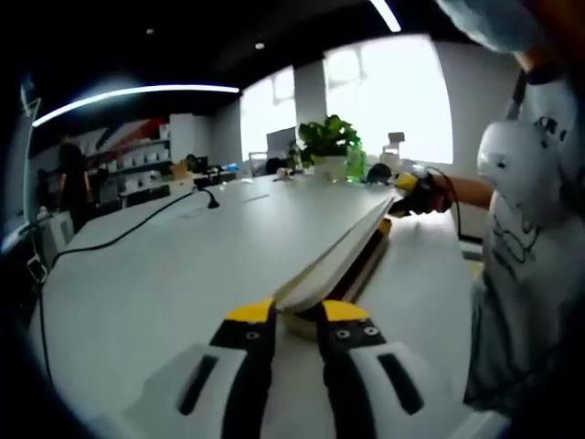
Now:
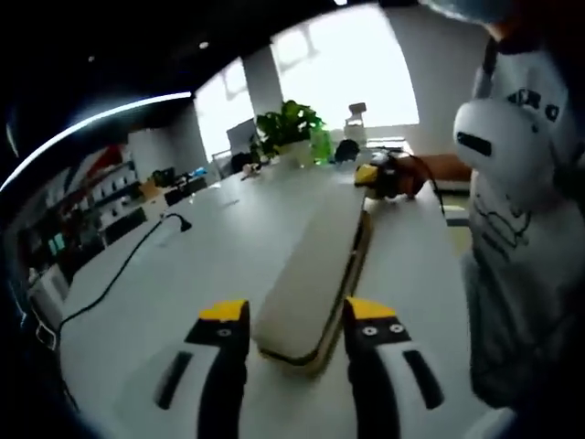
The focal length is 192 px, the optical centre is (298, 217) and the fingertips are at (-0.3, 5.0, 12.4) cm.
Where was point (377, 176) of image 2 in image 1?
[415, 188]
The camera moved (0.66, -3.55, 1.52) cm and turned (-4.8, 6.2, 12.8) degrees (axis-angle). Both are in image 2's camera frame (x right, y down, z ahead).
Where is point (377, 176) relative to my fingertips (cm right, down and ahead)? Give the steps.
Match in image 1: (415, 188)
Lens distortion: too large to triangulate
Depth by eye ≈ 29.7 cm
Right of the camera ≈ 13.3 cm
Down from the camera ≈ -6.8 cm
Offset = (right, down, depth) − fingertips = (13.3, -6.8, 29.7) − (-0.3, 5.0, 12.4) = (13.6, -11.8, 17.3) cm
Is that point where the fingertips would close? no
